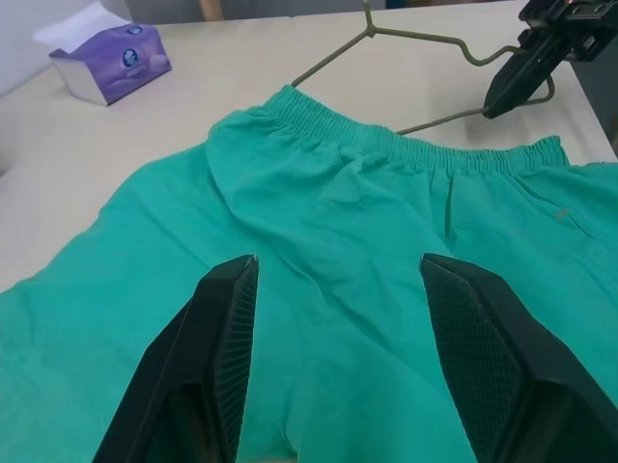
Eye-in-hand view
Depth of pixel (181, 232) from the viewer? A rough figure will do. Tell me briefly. 11 in.
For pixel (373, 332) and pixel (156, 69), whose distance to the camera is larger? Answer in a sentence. Pixel (156, 69) is more distant.
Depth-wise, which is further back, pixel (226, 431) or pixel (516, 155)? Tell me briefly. Looks like pixel (516, 155).
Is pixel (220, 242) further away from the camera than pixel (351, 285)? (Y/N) Y
